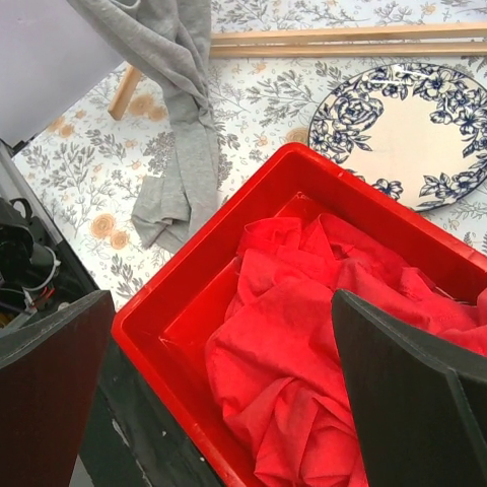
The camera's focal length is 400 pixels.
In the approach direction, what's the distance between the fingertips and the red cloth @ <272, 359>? Roughly 74 millimeters.
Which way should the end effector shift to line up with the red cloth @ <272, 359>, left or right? Right.
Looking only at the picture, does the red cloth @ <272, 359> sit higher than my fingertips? No.
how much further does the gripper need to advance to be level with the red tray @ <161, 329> Roughly 149 millimeters.
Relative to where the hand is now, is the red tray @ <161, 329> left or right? Left.
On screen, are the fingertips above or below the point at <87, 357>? Above.
